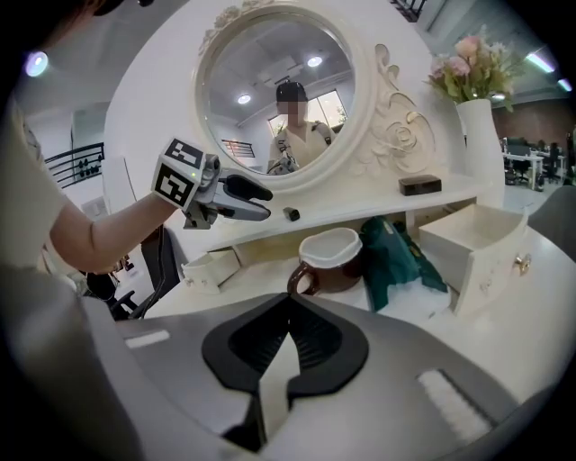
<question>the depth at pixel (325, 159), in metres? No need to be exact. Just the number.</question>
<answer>0.27</answer>
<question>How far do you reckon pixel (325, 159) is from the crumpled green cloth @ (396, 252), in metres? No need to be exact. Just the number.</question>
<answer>0.24</answer>
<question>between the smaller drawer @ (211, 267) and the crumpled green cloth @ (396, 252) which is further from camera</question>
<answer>smaller drawer</answer>
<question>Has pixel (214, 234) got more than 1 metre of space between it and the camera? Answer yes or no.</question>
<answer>no</answer>
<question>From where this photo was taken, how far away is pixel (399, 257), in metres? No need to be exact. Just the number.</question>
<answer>0.10</answer>
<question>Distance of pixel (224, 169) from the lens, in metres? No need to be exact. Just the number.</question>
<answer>0.23</answer>
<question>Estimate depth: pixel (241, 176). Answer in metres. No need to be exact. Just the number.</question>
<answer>0.24</answer>
